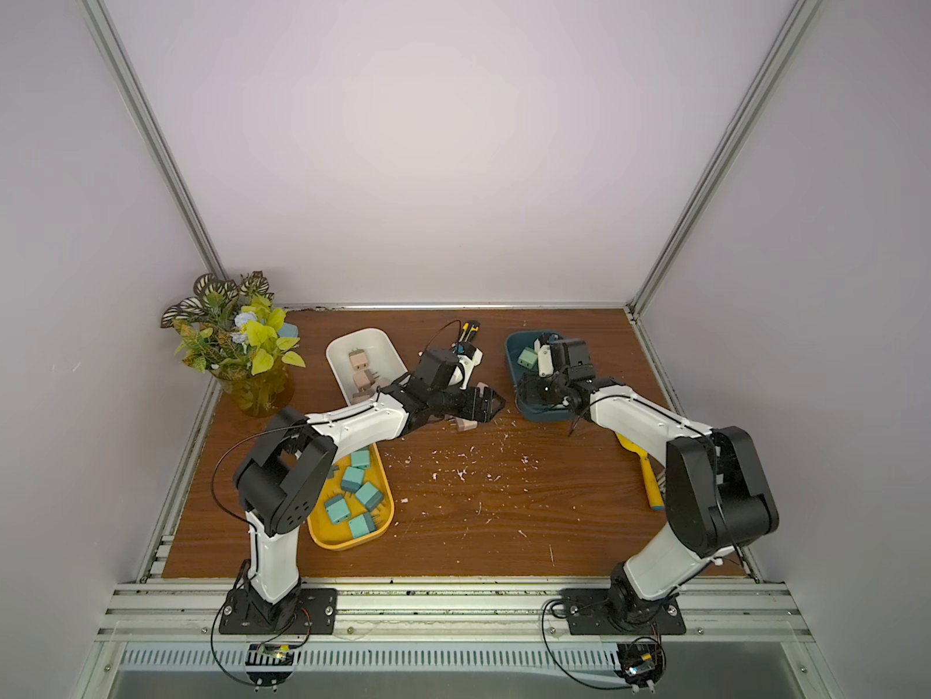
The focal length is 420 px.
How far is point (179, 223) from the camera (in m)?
1.009
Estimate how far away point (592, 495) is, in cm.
87.9
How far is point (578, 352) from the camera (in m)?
0.738
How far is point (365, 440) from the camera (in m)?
0.595
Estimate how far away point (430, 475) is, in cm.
91.7
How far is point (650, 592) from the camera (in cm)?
61.1
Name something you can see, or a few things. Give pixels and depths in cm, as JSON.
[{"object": "teal plug", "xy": [369, 496], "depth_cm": 85.6}, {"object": "teal plug", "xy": [352, 478], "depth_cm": 88.7}, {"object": "potted green plant", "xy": [235, 332], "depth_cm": 84.8}]
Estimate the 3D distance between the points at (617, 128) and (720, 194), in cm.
32.2
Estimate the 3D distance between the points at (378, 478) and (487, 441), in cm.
26.1
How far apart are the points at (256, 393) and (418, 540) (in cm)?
49.9
